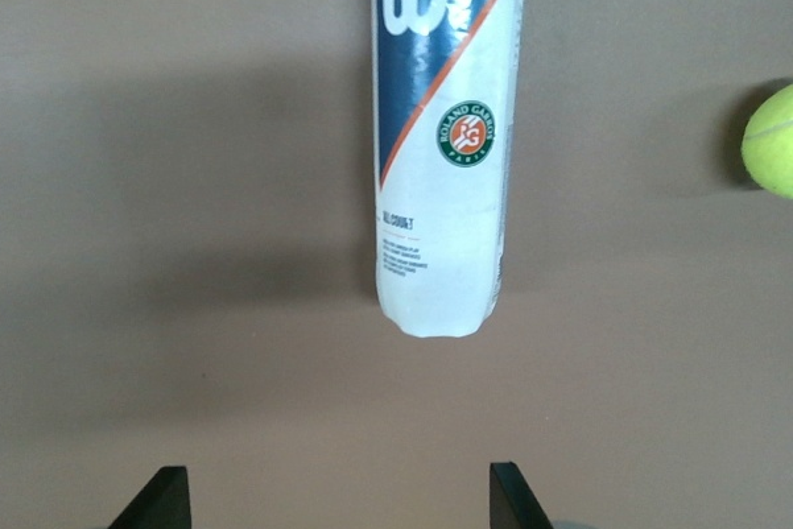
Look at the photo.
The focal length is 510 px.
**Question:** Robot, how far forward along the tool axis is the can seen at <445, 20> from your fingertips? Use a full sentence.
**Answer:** The along-axis distance from the fingertips to the can seen at <445, 20> works out to 7.7cm.

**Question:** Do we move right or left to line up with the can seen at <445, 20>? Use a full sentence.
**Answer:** Compared with the jaws, the can seen at <445, 20> is off to the right.

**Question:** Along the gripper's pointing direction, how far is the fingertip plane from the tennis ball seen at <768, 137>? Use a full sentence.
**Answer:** Depth-wise, along the approach, the tennis ball seen at <768, 137> lies in front of the fingers by 12.8cm.

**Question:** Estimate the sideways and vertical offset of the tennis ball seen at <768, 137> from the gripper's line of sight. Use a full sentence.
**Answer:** The planar move that aligns the end effector with the tennis ball seen at <768, 137> is 22.9cm right and 12.7cm up.

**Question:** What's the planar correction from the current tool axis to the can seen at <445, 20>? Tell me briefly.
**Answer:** You'd move 4.3cm right and 16.7cm up.

